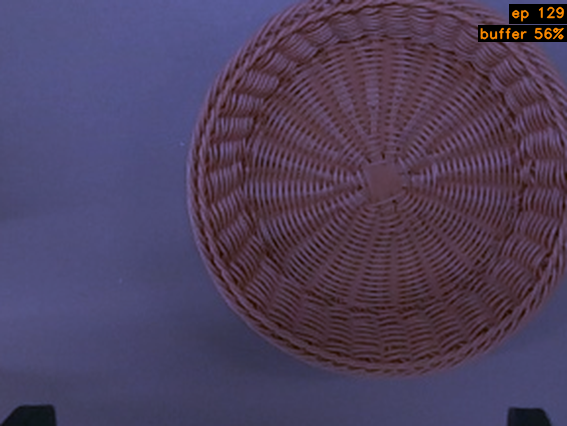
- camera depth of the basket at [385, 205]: 599 millimetres
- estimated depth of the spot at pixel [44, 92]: 616 millimetres
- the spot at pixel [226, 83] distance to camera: 547 millimetres
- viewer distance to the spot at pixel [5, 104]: 621 millimetres
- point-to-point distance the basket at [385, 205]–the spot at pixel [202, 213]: 143 millimetres
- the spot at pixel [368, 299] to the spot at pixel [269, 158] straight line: 138 millimetres
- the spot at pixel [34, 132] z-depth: 623 millimetres
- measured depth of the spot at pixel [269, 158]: 600 millimetres
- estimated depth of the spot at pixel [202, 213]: 568 millimetres
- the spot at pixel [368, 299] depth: 614 millimetres
